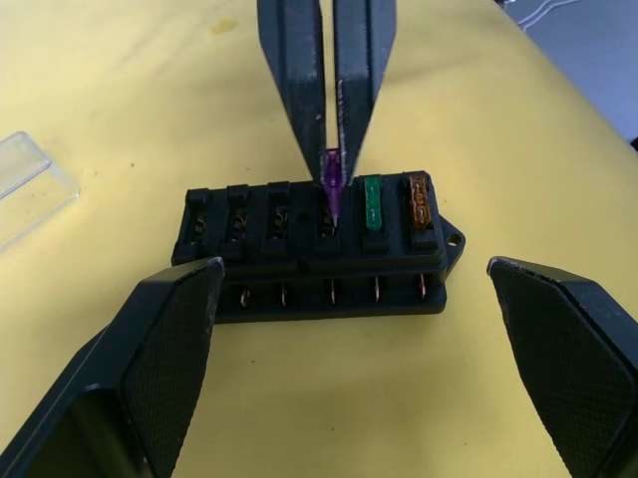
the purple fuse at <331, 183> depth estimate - 4.7 inches
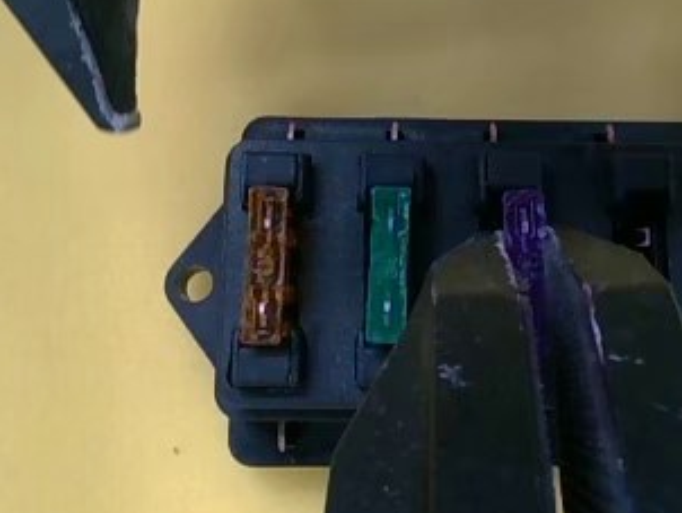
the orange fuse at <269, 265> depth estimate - 4.5 inches
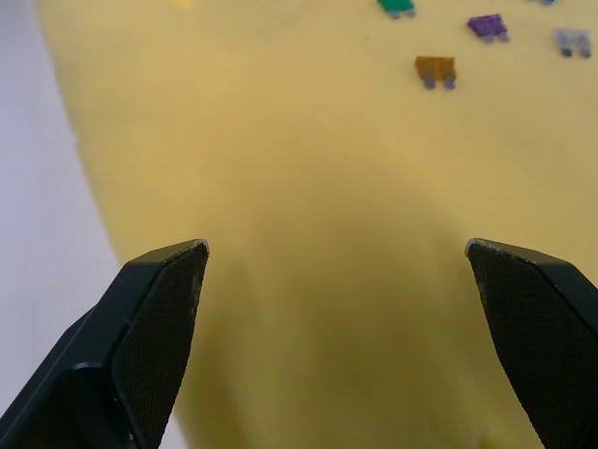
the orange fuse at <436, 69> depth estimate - 7.4 inches
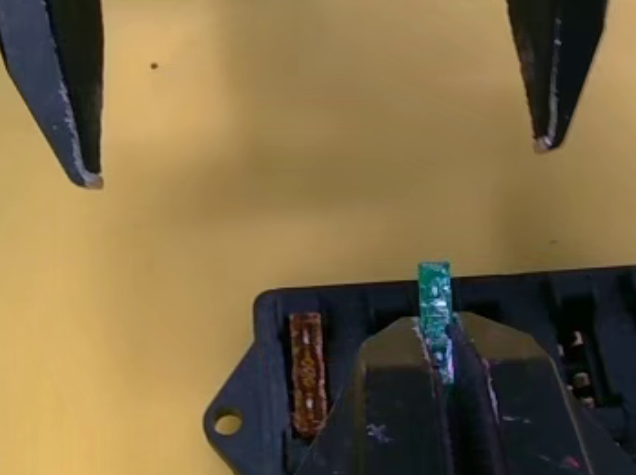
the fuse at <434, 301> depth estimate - 4.0 inches
